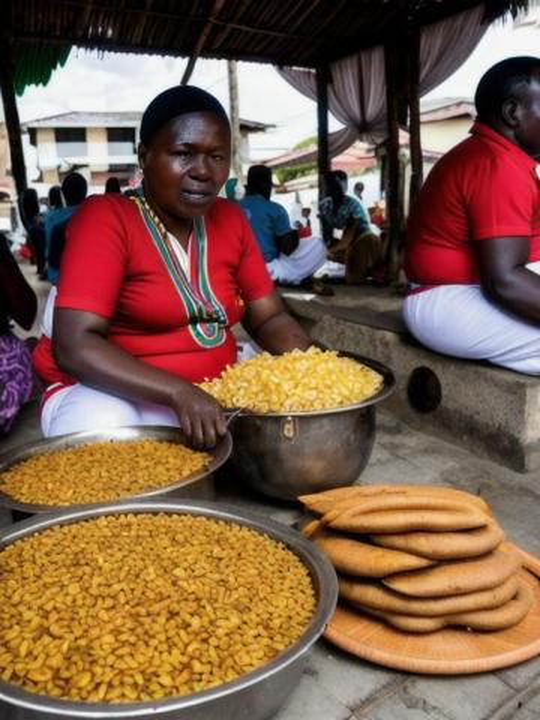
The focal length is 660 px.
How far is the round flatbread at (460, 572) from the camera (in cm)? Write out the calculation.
Edges: (389, 589), (518, 557)
Actual size ≈ 33.1 cm
Size in pixels = √((518 − 389)² + (589 − 557)²) = 133 px
Depth = focal length × actual size ÷ size in pixels = 660 × 33.1 ÷ 133 = 164.3 cm
